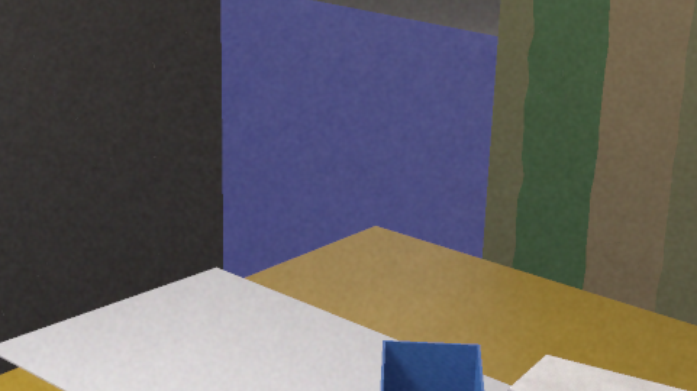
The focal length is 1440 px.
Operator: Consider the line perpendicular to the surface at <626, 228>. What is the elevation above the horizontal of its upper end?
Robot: 0 deg.
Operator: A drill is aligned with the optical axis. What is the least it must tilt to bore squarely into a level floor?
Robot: 71 deg.
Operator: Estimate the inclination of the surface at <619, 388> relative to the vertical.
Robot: 90 deg.
